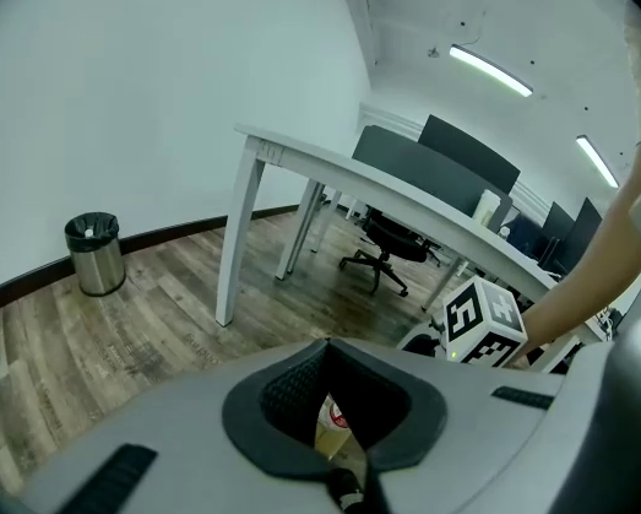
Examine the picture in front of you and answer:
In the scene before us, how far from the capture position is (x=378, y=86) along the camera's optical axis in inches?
104.24

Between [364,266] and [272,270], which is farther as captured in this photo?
[364,266]

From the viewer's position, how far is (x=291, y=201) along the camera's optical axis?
91.46 inches

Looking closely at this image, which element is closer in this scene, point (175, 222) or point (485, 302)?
point (485, 302)

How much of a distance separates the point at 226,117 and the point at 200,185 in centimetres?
46.8

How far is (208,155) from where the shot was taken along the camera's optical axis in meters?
0.97

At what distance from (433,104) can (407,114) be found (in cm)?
52.8

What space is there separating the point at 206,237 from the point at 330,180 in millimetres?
1171

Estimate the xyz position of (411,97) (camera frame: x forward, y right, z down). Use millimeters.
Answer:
(2523, 1654, -2901)

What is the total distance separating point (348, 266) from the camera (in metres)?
1.71

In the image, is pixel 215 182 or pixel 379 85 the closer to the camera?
pixel 215 182

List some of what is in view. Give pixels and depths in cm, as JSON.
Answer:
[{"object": "black swivel chair", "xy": [387, 245], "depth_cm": 140.2}, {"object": "long white desk", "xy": [332, 174], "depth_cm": 38.4}]

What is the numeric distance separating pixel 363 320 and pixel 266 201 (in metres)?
1.47

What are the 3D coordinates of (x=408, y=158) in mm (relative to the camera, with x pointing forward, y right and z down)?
(762, 417, -463)

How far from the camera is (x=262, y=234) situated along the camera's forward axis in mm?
1593

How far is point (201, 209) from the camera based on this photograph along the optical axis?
3.772 feet

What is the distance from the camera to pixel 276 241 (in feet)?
5.23

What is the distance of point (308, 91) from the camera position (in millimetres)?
1387
